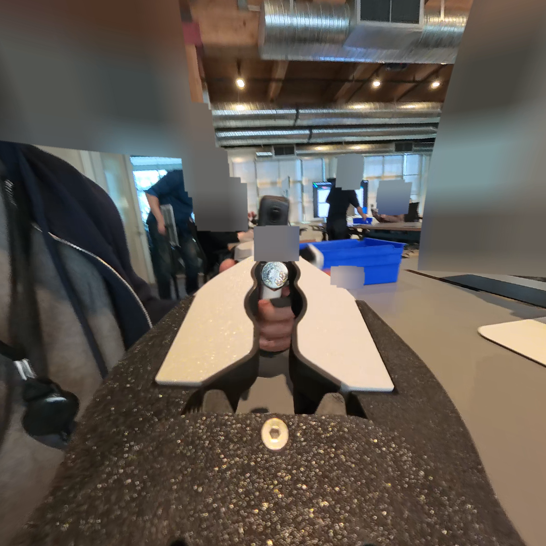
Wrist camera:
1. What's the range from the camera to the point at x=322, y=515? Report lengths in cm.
4.0 cm
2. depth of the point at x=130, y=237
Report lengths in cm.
358.2 cm
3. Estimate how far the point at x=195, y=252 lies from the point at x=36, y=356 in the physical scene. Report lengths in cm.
203.9 cm
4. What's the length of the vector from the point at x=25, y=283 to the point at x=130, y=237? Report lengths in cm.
398.2 cm
